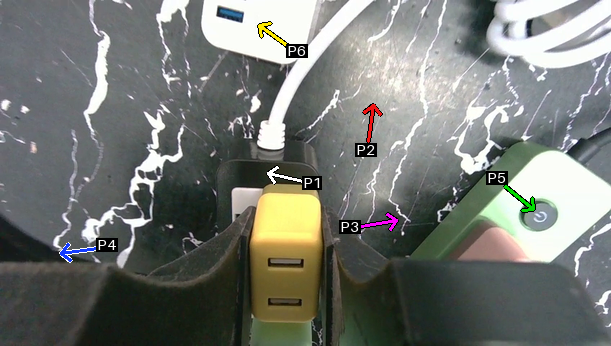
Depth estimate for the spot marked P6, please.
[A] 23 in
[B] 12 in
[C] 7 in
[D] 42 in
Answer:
C
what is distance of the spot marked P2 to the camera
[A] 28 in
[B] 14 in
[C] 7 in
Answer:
C
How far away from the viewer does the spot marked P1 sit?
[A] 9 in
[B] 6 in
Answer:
B
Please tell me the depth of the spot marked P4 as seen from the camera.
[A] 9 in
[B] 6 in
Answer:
A
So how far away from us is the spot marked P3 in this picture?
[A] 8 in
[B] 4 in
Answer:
A
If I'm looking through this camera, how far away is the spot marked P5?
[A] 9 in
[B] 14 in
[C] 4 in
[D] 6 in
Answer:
D
